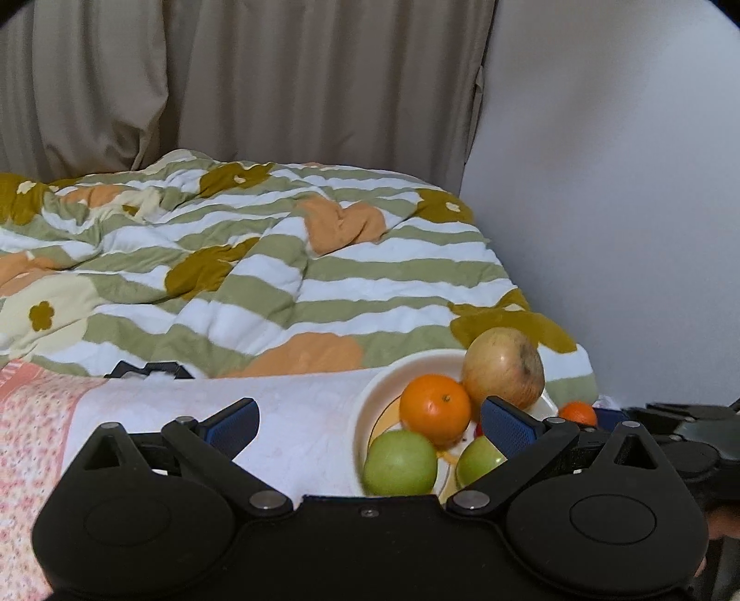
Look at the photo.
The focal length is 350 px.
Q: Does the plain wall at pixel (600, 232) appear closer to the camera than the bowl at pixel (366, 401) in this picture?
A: no
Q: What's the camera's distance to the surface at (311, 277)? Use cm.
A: approx. 70.4 cm
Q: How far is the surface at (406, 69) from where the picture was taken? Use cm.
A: approx. 100.9 cm
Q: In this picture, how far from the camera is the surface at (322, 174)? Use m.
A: approx. 1.043 m
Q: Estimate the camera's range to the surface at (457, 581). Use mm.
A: approx. 41 mm
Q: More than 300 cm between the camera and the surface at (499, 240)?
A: no
